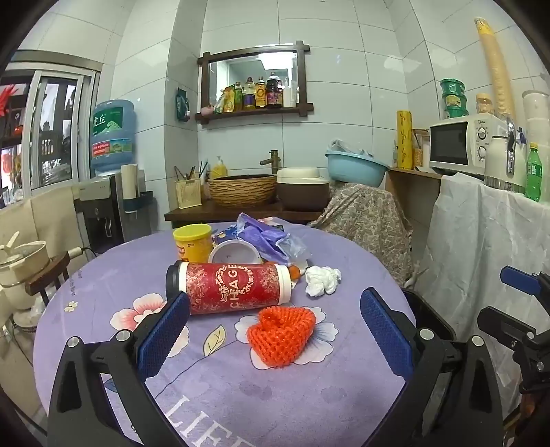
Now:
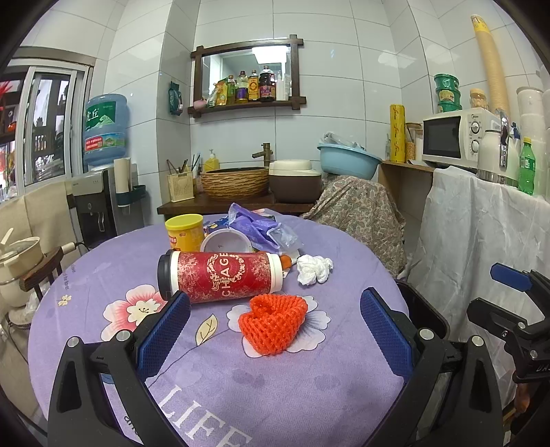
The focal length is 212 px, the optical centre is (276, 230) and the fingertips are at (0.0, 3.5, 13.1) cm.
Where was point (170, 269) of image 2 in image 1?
[178, 280]
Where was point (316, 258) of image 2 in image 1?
[324, 269]
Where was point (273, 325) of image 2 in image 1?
[281, 338]
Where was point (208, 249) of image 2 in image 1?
[216, 260]
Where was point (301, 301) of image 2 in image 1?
[309, 313]
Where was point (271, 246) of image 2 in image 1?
[279, 256]
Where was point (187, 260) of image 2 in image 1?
[196, 272]
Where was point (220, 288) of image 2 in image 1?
[228, 299]
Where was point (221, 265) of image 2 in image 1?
[230, 277]
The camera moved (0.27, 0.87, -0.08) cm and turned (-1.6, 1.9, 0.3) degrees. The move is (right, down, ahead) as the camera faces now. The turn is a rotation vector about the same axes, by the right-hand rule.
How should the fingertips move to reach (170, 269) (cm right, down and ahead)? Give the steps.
Match in image 1: (178, 280)
Lens distortion: too large to triangulate
Depth ≈ 25.7 cm
Right of the camera ≈ -14.3 cm
Down from the camera ≈ 5.3 cm
Offset = (right, down, depth) - fingertips = (-14.3, 5.3, 25.7) - (0.0, 3.5, 13.1) = (-14.3, 1.8, 12.6) cm
Between the fingers? no
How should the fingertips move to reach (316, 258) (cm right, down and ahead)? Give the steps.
Match in image 1: (324, 269)
Lens distortion: small
With the camera's turn undone = (324, 269) rotated by (1.6, -1.9, -0.3) degrees = (317, 262)
Shift in y = 262 - 258 = 4 px, too small to triangulate
Depth ≈ 37.0 cm
Right of the camera ≈ 7.1 cm
Down from the camera ≈ 5.0 cm
Offset = (right, down, depth) - fingertips = (7.1, 5.0, 37.0) - (0.0, 3.5, 13.1) = (7.1, 1.5, 23.9) cm
Between the fingers? no
